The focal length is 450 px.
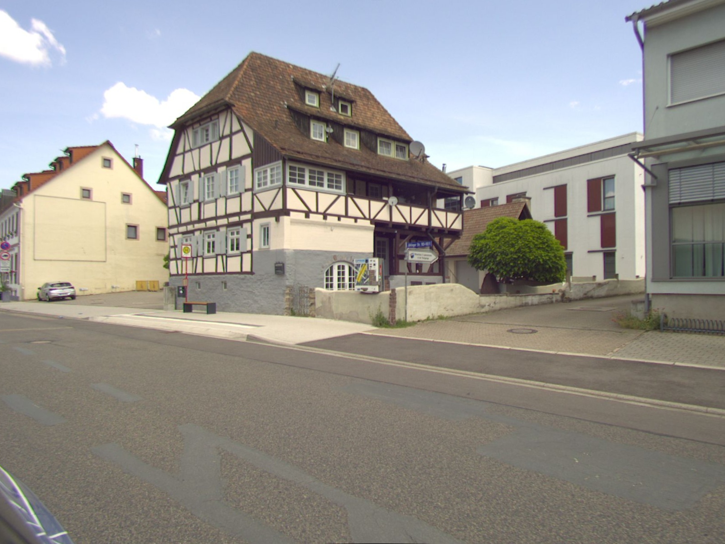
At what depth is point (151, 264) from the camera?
146ft

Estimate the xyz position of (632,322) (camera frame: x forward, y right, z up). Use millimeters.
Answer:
(11467, 7013, -1263)

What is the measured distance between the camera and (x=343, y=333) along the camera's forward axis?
12.7m

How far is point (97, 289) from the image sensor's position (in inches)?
1619

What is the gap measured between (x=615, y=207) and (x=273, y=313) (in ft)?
97.9

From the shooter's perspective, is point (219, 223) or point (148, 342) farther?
point (219, 223)

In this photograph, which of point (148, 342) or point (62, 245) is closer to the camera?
point (148, 342)

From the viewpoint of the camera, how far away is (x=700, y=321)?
10762 millimetres

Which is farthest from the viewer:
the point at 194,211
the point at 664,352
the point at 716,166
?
the point at 194,211

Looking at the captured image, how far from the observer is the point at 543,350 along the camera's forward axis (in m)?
9.14

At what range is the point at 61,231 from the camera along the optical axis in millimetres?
39347

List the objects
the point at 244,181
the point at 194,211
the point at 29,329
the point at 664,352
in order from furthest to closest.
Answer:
the point at 194,211 > the point at 244,181 > the point at 29,329 > the point at 664,352

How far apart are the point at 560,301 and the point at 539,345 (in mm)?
10372

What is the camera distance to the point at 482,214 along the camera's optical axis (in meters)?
32.9

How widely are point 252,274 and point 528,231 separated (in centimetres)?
1255

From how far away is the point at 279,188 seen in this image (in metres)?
17.4

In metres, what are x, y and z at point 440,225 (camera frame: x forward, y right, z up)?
(22.83, 3.96, 2.27)

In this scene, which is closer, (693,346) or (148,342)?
(693,346)

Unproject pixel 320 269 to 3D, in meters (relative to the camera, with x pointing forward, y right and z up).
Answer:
(18.48, -1.69, 0.11)

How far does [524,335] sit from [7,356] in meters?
11.3

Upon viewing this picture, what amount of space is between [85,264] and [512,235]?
36942 millimetres

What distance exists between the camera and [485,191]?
46.4m

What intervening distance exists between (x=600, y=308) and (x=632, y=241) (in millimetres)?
22207
